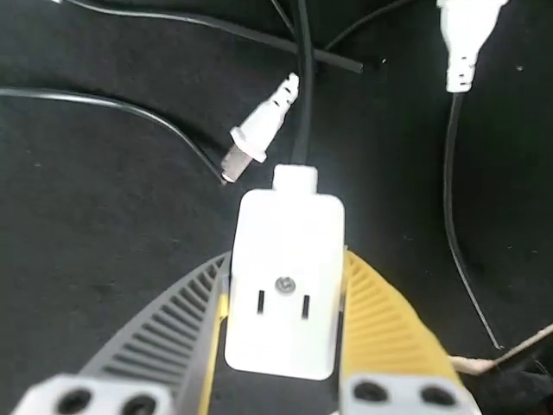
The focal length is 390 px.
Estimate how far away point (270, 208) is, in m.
0.118
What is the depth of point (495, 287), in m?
0.214
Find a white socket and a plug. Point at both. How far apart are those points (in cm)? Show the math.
White socket: pixel (283, 293), depth ≈ 11.6 cm
Plug: pixel (263, 130), depth ≈ 16.8 cm
Gap across the image ≈ 5.8 cm
Depth gap = 16.8 - 11.6 = 5.2 cm
Distance = √(gap across the image² + depth gap²) = √(5.8² + 5.2²) = 7.8 cm
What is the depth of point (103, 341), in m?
0.237
